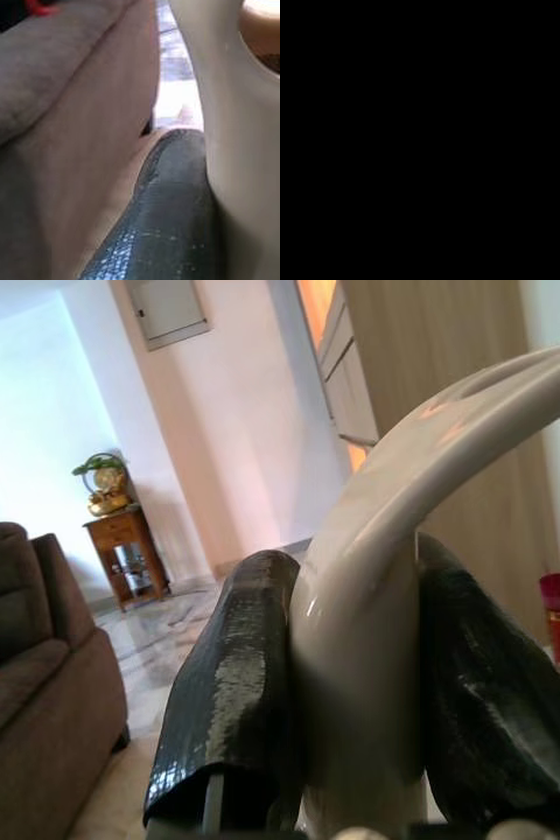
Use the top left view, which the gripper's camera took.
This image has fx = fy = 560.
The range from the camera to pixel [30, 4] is 1101 mm.
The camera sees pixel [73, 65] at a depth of 1011 mm.
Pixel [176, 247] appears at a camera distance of 61 mm.
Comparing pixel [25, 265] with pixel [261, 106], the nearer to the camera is pixel [261, 106].
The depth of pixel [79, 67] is 1047 mm.
